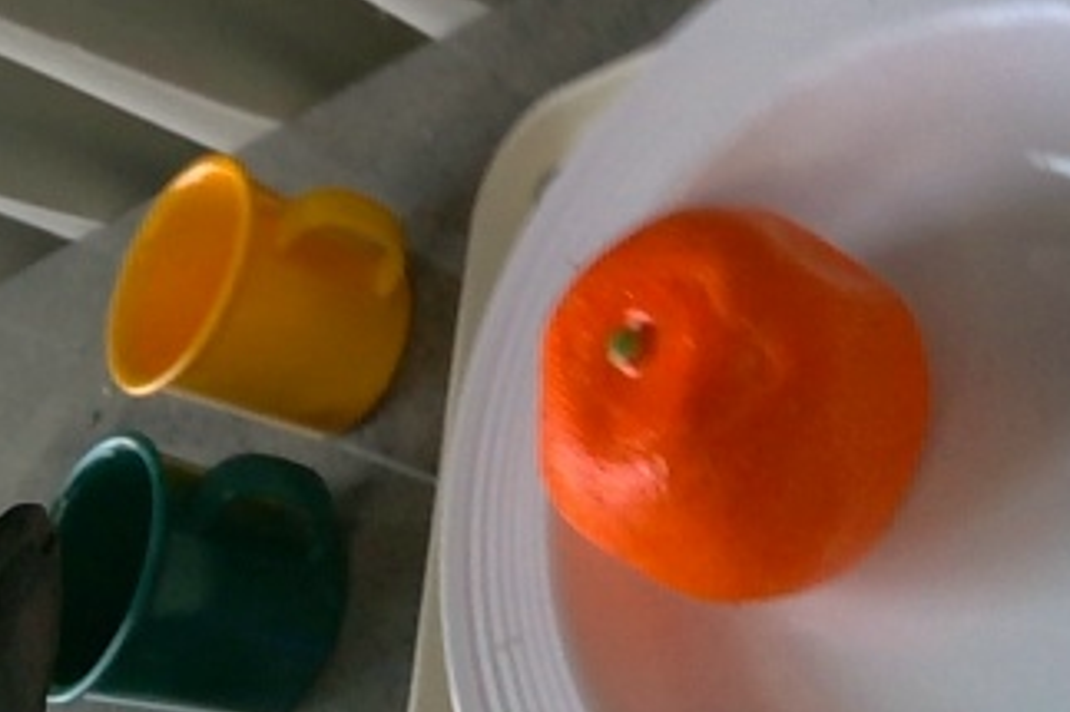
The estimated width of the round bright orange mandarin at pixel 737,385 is 7 centimetres.
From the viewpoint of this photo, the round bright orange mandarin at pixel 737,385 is 22 centimetres away.
